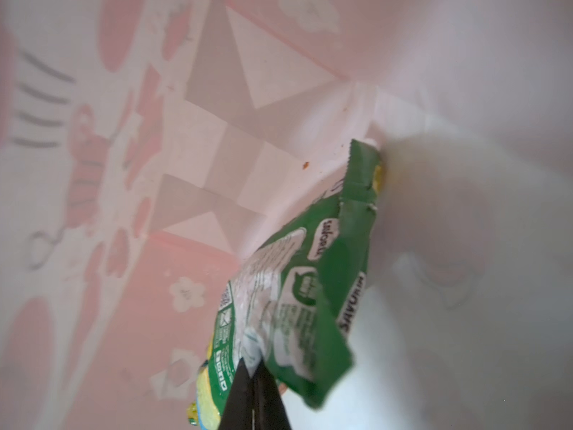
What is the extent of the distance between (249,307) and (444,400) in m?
0.10

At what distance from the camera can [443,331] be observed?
130 millimetres

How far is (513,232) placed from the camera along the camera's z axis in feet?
0.39

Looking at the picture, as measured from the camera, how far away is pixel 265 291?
0.321 feet

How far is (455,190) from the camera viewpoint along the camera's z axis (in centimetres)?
13.9

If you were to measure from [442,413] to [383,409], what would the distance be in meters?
0.03

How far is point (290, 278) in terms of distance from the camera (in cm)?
9.4

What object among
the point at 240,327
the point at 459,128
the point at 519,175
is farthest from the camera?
the point at 459,128

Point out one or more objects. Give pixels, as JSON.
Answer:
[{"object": "green snack packet", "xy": [302, 297]}]

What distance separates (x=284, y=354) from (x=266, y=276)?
3.2 centimetres

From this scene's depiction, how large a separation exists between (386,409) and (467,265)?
0.09 meters

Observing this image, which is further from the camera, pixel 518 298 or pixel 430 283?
pixel 430 283

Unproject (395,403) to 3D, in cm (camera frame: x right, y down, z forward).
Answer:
(6.0, 9.8, 13.7)

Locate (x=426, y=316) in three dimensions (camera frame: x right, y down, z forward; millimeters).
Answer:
(73, 51, 136)

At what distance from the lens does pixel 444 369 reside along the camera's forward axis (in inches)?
4.95

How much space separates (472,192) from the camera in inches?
5.27

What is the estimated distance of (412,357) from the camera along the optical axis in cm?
13.6

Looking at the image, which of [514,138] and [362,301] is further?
[362,301]
